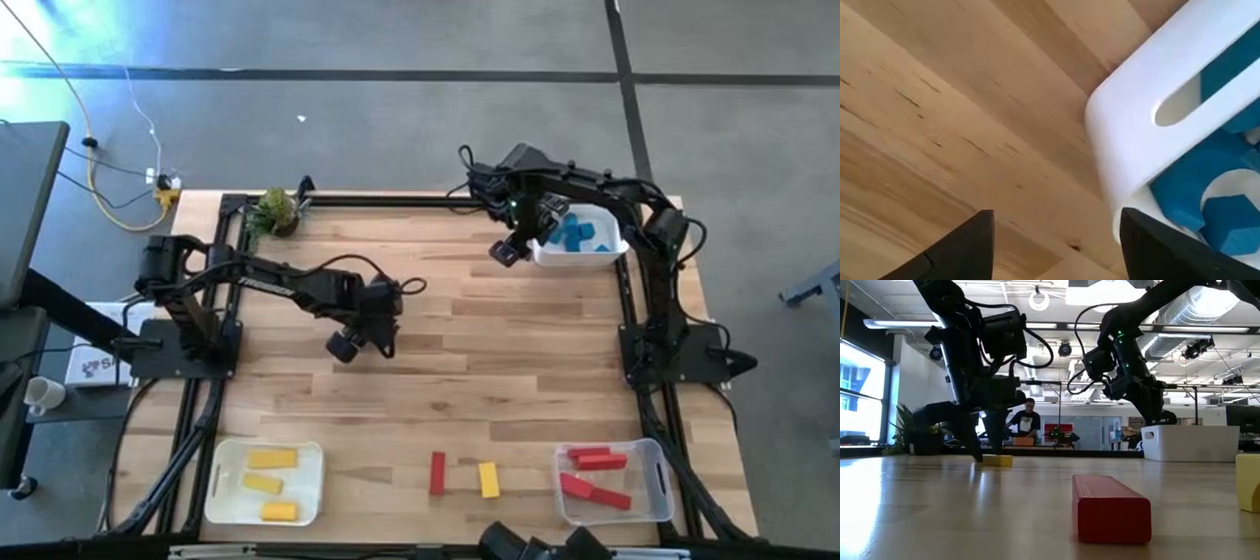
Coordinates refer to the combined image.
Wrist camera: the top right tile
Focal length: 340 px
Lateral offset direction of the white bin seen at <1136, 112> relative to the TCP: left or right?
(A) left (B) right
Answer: (B)
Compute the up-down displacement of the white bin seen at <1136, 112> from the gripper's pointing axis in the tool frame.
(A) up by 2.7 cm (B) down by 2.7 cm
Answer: (A)
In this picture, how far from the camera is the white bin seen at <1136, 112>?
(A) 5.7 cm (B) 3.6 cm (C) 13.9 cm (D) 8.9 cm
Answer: (C)
